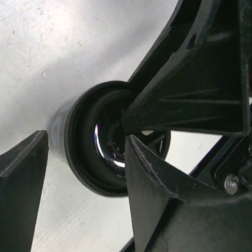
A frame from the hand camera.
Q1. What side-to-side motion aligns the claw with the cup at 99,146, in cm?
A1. 0.8 cm right

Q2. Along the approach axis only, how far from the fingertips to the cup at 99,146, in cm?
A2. about 1.8 cm

